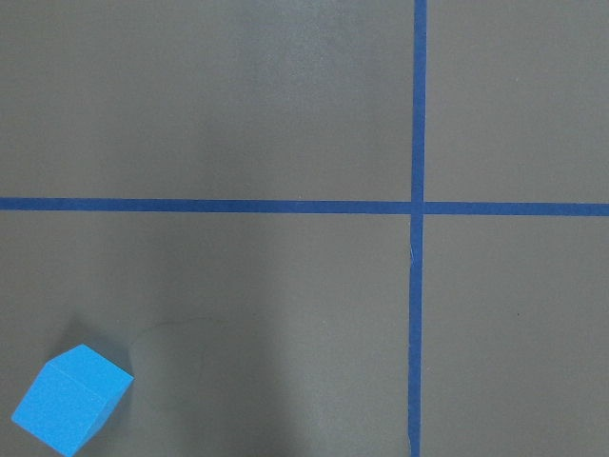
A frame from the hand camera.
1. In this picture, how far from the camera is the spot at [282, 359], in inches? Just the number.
14.0
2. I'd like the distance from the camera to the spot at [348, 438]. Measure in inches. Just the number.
14.0
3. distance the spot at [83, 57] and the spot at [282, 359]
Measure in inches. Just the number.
11.5
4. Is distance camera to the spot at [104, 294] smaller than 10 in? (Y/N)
N.
